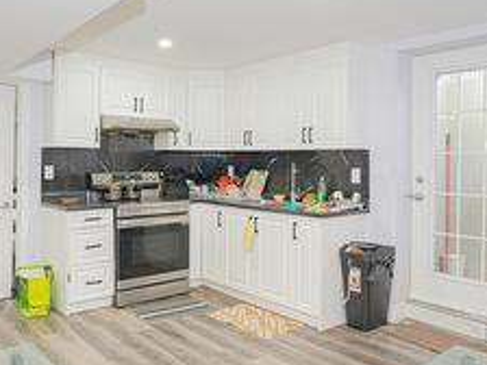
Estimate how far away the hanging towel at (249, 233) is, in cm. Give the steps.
Opposite edges: (250, 215), (250, 250)
True size ≈ 32.0 cm
Apparent size = 250 - 215 = 35 px
Focal length ≈ 450 px
Distance from the camera = focal length · true size / apparent size = 450 · 32.0 / 35 = 411.4 cm
